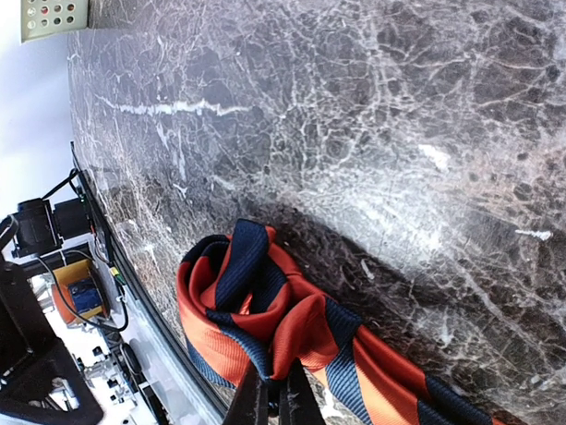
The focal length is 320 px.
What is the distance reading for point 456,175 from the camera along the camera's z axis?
65mm

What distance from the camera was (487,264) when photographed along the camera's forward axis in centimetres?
6.4

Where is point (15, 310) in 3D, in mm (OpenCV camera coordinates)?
(-139, 52, 118)

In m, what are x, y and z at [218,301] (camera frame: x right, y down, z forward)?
(-0.020, 0.028, 0.095)

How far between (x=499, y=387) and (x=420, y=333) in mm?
30

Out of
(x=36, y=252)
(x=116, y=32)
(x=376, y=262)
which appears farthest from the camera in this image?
(x=36, y=252)

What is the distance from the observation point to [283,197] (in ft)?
0.366

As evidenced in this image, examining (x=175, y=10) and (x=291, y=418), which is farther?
(x=175, y=10)

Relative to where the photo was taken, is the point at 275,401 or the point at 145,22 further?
the point at 145,22

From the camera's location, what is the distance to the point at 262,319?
0.088 m

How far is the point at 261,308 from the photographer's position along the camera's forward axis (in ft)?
0.328

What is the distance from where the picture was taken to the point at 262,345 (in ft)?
0.274

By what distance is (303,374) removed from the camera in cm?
8.0

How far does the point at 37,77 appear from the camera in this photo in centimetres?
44.0

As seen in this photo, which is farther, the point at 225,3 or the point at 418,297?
the point at 225,3

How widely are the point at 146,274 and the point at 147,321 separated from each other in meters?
0.099

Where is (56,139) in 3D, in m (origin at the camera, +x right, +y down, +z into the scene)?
(-0.477, -0.155, 0.537)

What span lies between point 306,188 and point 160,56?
12.1 centimetres

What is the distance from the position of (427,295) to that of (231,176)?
9.0 cm

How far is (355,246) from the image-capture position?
0.308 feet

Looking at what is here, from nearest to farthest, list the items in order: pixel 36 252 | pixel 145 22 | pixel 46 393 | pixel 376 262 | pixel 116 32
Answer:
pixel 376 262 < pixel 46 393 < pixel 145 22 < pixel 116 32 < pixel 36 252

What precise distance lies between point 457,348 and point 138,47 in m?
0.230

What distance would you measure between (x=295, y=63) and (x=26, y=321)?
0.180 metres
